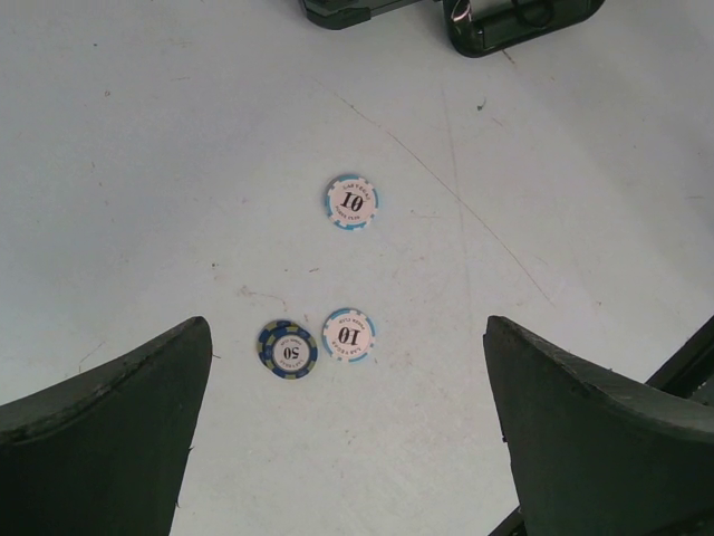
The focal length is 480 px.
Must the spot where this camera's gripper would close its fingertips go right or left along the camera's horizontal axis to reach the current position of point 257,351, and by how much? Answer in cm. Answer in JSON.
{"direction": "left", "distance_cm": 7.3}

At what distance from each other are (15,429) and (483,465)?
0.36 meters

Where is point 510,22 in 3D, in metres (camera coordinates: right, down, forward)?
(0.117, -0.187, 0.365)

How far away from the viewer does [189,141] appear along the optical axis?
0.37 metres

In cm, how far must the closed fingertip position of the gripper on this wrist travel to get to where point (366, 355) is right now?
22.6

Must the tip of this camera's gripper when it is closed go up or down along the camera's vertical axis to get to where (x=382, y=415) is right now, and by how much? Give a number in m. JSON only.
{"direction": "down", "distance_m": 0.096}

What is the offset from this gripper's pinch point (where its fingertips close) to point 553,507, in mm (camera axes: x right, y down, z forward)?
(44, 32, -50)

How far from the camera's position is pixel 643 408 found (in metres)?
0.08

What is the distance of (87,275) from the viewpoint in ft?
1.19

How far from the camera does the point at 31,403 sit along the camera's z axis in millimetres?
82

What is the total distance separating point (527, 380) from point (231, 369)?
29.0cm

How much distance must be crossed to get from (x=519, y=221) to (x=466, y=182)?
0.05 m

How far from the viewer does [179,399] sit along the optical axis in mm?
120

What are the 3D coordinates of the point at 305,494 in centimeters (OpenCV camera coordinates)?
(-4.0, 17.2, 36.3)

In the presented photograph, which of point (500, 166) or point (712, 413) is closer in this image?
point (712, 413)

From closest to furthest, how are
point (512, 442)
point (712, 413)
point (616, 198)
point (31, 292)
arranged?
1. point (712, 413)
2. point (512, 442)
3. point (31, 292)
4. point (616, 198)

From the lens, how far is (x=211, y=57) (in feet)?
1.23

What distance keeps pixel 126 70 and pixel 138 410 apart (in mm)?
356

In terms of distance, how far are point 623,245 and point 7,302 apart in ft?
1.58

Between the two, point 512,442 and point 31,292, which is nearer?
point 512,442

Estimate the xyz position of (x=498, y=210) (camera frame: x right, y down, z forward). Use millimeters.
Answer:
(111, -45, 380)

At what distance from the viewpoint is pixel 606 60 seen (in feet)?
1.28

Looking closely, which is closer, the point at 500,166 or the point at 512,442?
the point at 512,442

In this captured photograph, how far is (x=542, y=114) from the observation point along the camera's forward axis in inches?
15.18

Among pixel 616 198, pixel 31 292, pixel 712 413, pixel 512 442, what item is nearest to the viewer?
pixel 712 413

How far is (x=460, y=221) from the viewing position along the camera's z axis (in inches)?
14.91

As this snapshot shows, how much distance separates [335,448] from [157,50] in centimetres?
33.9
